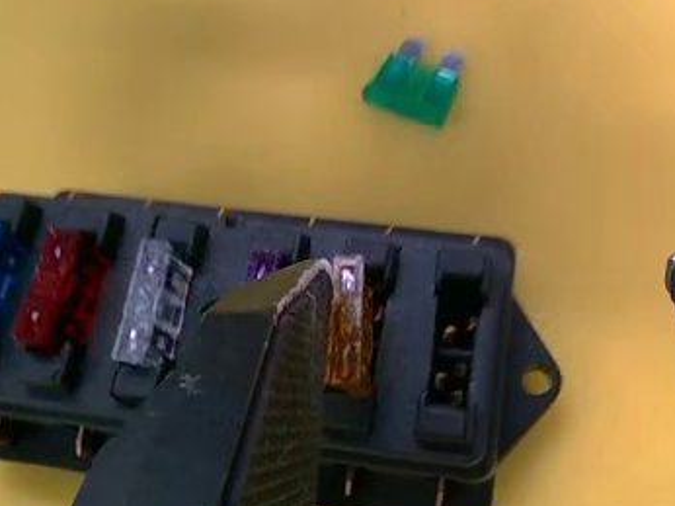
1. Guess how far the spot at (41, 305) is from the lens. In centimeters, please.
12.9 cm
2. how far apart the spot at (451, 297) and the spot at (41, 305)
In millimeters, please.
65 mm
